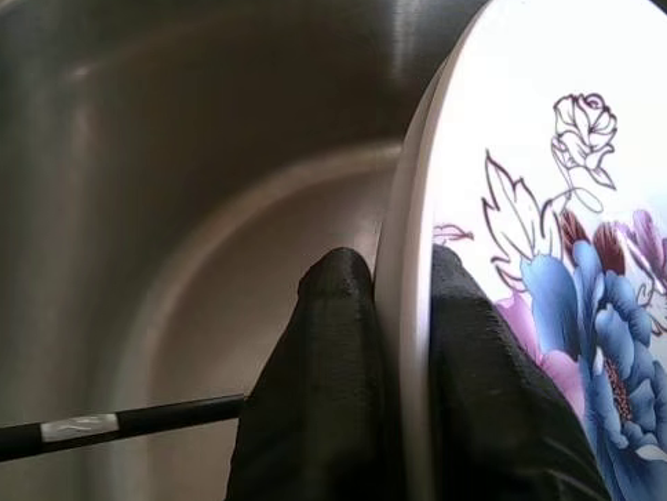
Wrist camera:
Estimate the distance between the camera and the flowered plate located at [607, 247]. In cm, please. Digits only.
=> 15.2
Give the 3D distance separating point [616, 79] and the flowered plate located at [607, 247]. In cm, please. Digits only.
=> 4.7
Of point [22, 61] and point [473, 312], which is a longer way from the camera?
=> point [22, 61]
Give me the depth of point [478, 28]. In cm, please. Digits only.
=> 10.5
Estimate depth: point [616, 79]. In cm, please. Digits only.
=> 15.4
